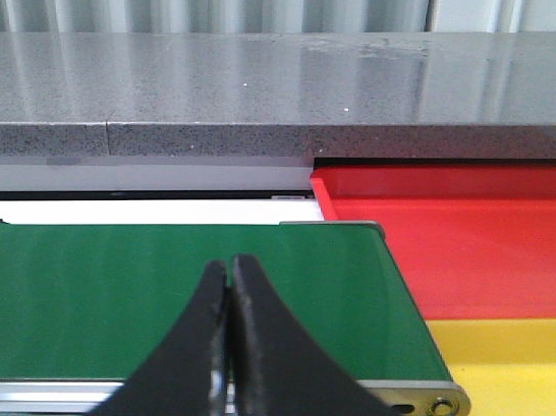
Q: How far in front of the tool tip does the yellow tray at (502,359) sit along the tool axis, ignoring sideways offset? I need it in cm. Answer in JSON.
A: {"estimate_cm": 16.5}
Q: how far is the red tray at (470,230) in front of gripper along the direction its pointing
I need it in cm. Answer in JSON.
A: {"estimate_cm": 33.5}
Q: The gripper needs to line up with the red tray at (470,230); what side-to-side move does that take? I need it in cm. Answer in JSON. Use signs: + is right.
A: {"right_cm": 23.7}
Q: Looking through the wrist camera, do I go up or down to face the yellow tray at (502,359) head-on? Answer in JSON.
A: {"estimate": "down"}
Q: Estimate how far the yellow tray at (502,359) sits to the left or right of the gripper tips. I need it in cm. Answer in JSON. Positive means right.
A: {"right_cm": 18.1}
